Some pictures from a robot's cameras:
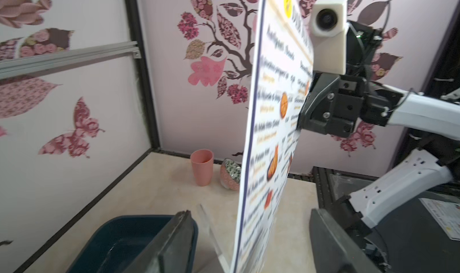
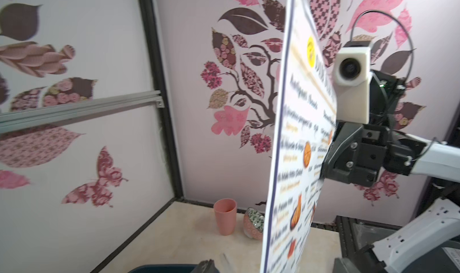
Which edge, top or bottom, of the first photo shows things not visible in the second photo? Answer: bottom
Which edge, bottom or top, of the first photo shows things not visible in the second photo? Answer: bottom
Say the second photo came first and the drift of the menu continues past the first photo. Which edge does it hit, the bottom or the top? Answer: the top
